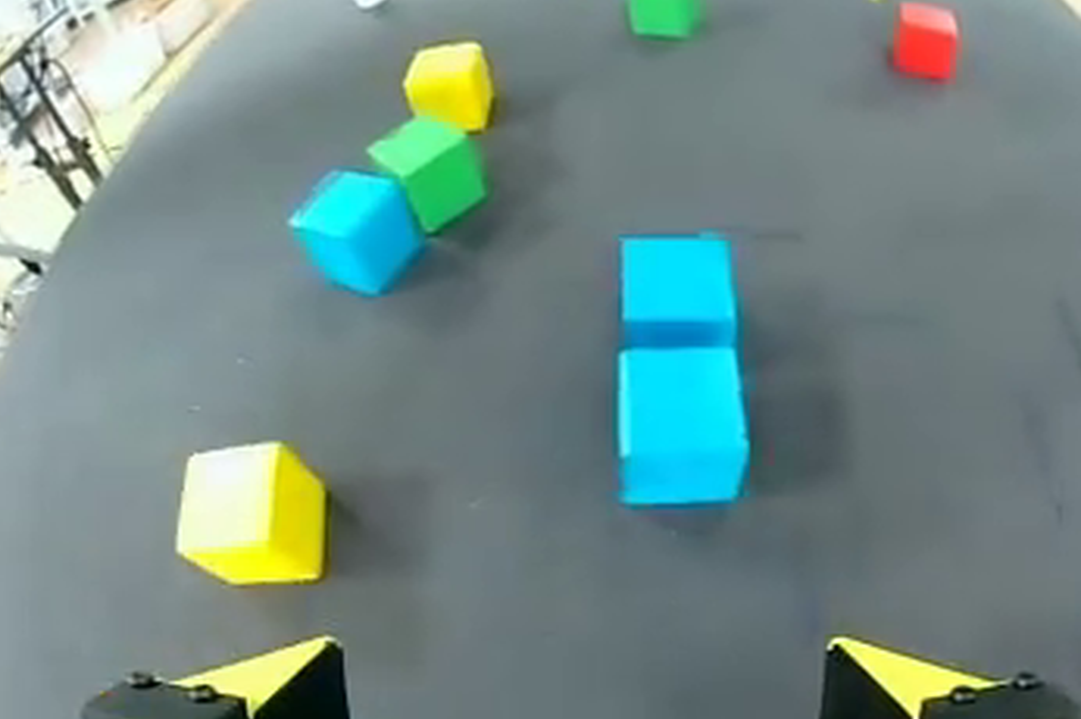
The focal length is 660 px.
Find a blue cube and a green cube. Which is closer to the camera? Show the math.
Blue cube: pixel (682, 411), depth ~ 15.6 cm
Green cube: pixel (432, 157), depth ~ 21.7 cm
Comparison: 15.6 < 21.7
Closer: blue cube
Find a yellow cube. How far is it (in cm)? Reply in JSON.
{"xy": [251, 511], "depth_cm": 15.0}
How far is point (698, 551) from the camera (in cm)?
16.9
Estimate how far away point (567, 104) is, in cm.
27.6
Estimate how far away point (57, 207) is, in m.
1.635
